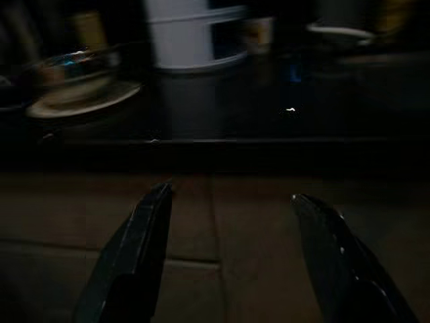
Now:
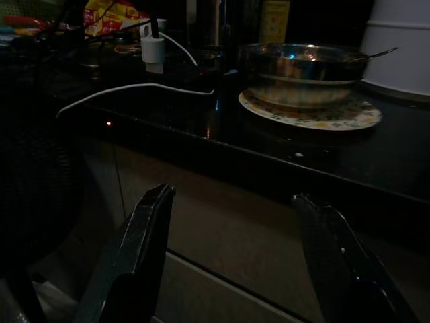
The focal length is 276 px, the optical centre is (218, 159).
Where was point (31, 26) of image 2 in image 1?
out of view
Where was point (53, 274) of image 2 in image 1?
out of view
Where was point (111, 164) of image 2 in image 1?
out of view
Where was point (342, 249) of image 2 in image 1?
on the gripper
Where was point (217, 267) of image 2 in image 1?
[68, 234]
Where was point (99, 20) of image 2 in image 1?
out of view
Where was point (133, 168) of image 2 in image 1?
out of view
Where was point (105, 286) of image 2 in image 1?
on the gripper
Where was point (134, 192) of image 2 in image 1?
out of view
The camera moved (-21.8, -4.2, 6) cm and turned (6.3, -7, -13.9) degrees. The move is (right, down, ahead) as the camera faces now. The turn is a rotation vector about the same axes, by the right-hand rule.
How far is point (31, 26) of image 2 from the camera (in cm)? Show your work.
Same point in image 1: out of view, so can't triangulate
Depth ≈ 83.7 cm
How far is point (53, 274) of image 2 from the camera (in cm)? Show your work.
Same point in image 1: out of view, so can't triangulate
Depth ≈ 78.9 cm
